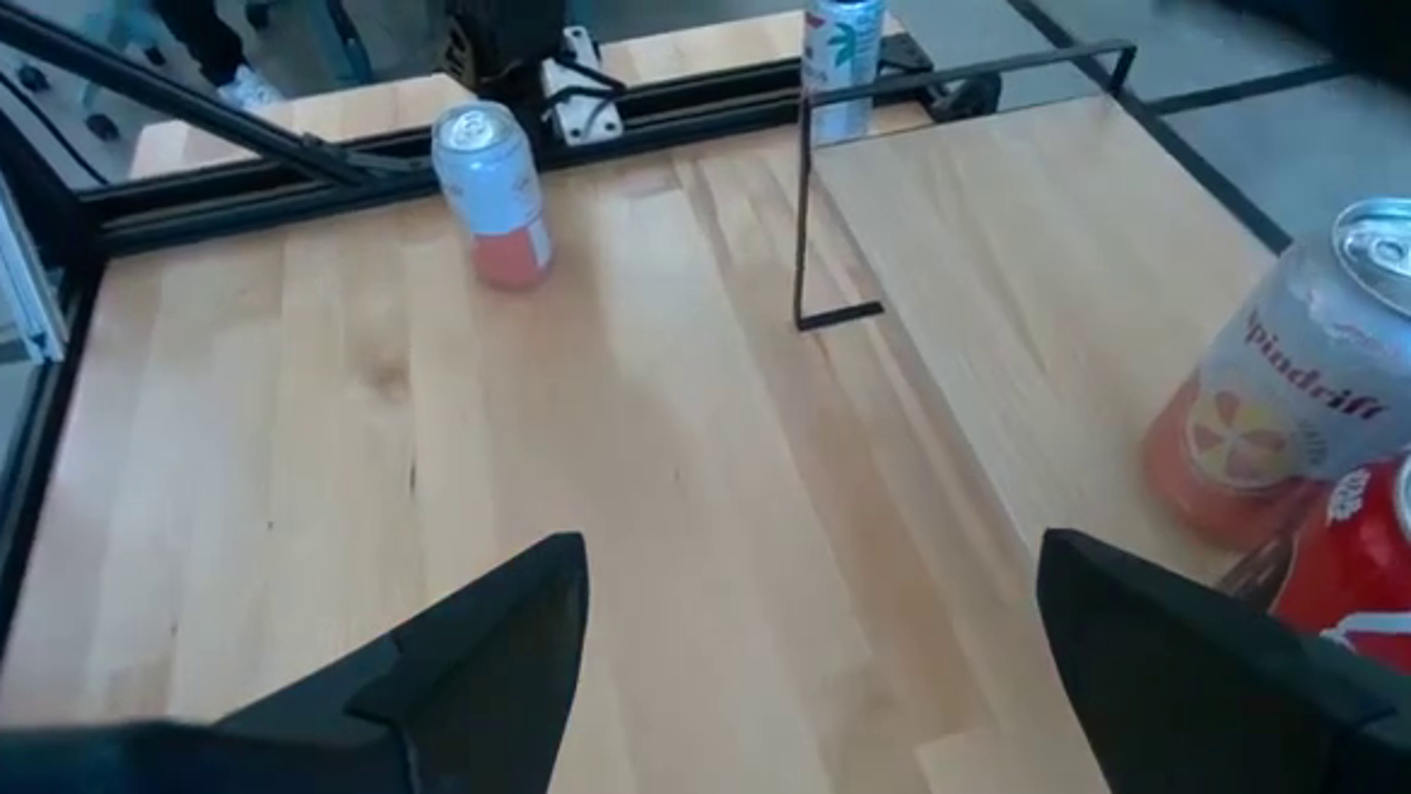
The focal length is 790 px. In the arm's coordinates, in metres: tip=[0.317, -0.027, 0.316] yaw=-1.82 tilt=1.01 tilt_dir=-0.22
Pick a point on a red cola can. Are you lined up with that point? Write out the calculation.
Red cola can: pixel (1385, 575)
Going straight down, the gripper lands: below the picture
Error right in the picture: about 0.132 m
Error up in the picture: about 0.028 m
Picture right, in the arm's axes = (cos(yaw), sin(yaw)) = (cos(-1.82), sin(-1.82)) = (-0.247, -0.969)
Picture up, in the arm's axes = (-sin(yaw), cos(yaw)) = (0.969, -0.247)
Move = error right * picture right + error up * picture up = 0.132 * (-0.247, -0.969) + 0.028 * (0.969, -0.247) = (-0.005, -0.135) m
Target = tip + move = (0.317, -0.027) + (-0.005, -0.135) = (0.312, -0.162) m
Length of the move = sqrt((-0.005)^2 + (-0.135)^2) = 0.135 m
Lined up (within 0.02 m)? 0.135 >= 0.02, so no
